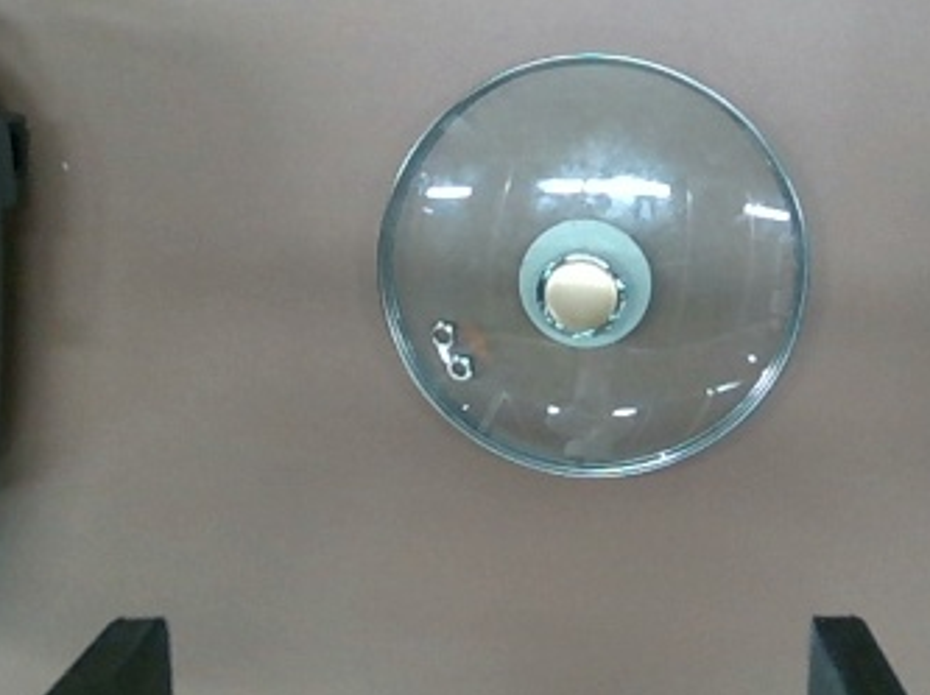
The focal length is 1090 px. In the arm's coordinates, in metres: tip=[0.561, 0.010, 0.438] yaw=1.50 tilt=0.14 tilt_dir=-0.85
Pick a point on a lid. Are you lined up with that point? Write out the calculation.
Lid: at (593, 241)
Going straight down, the gripper lands at: (622, 193)
Offset right in the image ≈ -0.014 m
Offset up in the image ≈ -0.019 m
Image right, in the arm's axes = (cos(yaw), sin(yaw)) = (cos(1.50), sin(1.50)) = (0.071, 0.997)
Image up, in the arm's axes = (-sin(yaw), cos(yaw)) = (-0.997, 0.071)
Move = offset right · image right + offset up · image up = -0.014 · (0.071, 0.997) + (-0.019) · (-0.997, 0.071) = (0.018, -0.015) m
New position = tip + move = (0.561, 0.010) + (0.018, -0.015) = (0.579, -0.005) m
Length of the move = √(0.018² + (-0.015)²) = 0.023 m
Lined up (within 0.02 m)? 0.023 ≥ 0.02, so no
